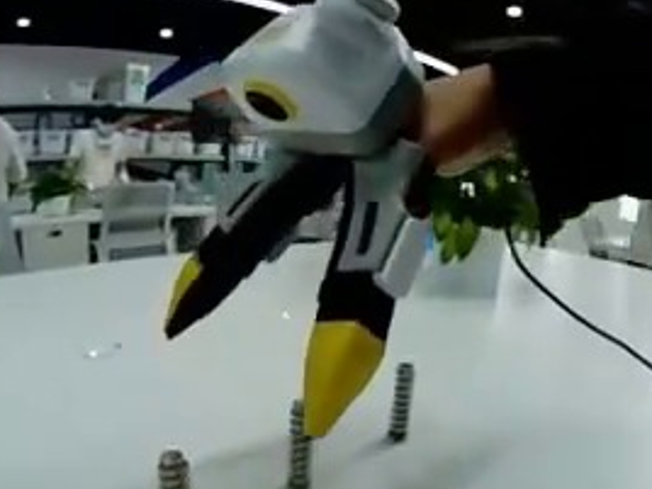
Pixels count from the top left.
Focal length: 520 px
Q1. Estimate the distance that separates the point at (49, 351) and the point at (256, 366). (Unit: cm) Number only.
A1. 24.4

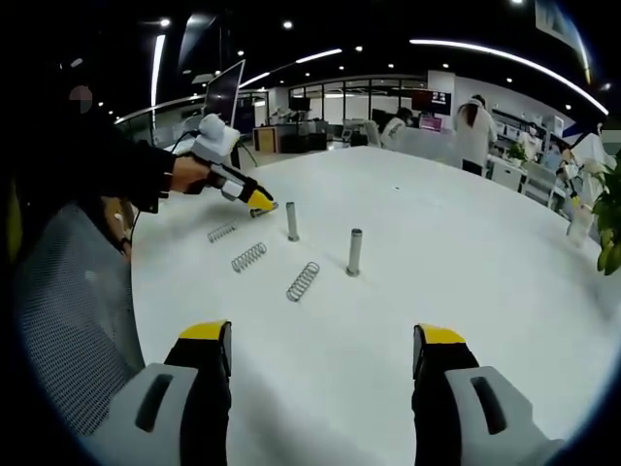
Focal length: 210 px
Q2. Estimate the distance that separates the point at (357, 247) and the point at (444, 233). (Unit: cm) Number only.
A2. 20.5

